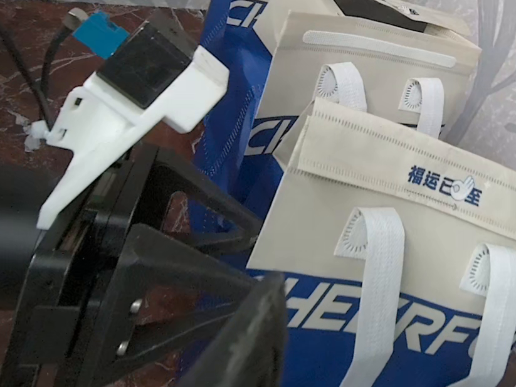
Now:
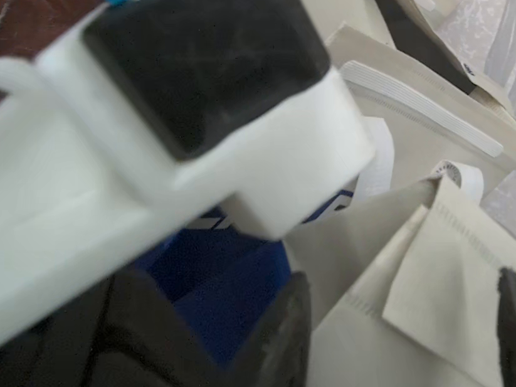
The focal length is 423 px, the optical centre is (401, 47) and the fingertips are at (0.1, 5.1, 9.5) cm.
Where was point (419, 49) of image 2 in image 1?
[365, 11]
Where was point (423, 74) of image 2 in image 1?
[368, 25]
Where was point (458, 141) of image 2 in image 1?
[416, 63]
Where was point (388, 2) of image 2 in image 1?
out of view
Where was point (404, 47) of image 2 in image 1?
[349, 12]
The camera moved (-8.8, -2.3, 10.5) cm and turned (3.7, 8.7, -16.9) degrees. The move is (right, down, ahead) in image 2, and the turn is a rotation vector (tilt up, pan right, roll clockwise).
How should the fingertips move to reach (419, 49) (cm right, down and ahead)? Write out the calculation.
In image 1: (365, 11)
Lens distortion: small
With the camera's turn undone = (365, 11) rotated by (-3.7, -8.7, 16.9) degrees = (309, 19)
Disparity in x = 309 − 419 = -110 px
Pixels from centre = 309 − 401 = -92 px
Depth = (focal length × move right − pixels from centre × move ahead) ÷ disparity = (423 × (-8.8) − (-92) × 10.5) ÷ (-110) = (-3722.4 − (-966)) ÷ (-110) = -2756.4 ÷ (-110) = 25.1 cm
Right of the camera = (x − centre x) × depth ÷ focal length = (419 − 401) × 25.1 ÷ 423 = 1.1 cm
Down from the camera = (y − centre y) × depth ÷ focal length = (49 − 47) × 25.1 ÷ 423 = 0.1 cm
From the fingertips = (right, down, depth) − fingertips = (1.1, 0.1, 25.1) − (0.1, 5.1, 9.5) = (1.0, -5.0, 15.6) cm
Between the fingers? no
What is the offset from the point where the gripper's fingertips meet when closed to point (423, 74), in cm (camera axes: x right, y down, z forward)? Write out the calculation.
In image 1: (368, 25)
Lens distortion: small
With the camera's turn undone = (368, 25) rotated by (-3.7, -8.7, 16.9) degrees = (307, 33)
Disparity in x = 307 − 423 = -116 px
Pixels from centre = 307 − 401 = -94 px
Depth = (focal length × move right − pixels from centre × move ahead) ÷ disparity = (423 × (-8.8) − (-94) × 10.5) ÷ (-116) = (-3722.4 − (-987)) ÷ (-116) = -2735.4 ÷ (-116) = 23.6 cm
Right of the camera = (x − centre x) × depth ÷ focal length = (423 − 401) × 23.6 ÷ 423 = 1.2 cm
Down from the camera = (y − centre y) × depth ÷ focal length = (74 − 47) × 23.6 ÷ 423 = 1.5 cm
From the fingertips = (right, down, depth) − fingertips = (1.2, 1.5, 23.6) − (0.1, 5.1, 9.5) = (1.1, -3.6, 14.1) cm
Between the fingers? no
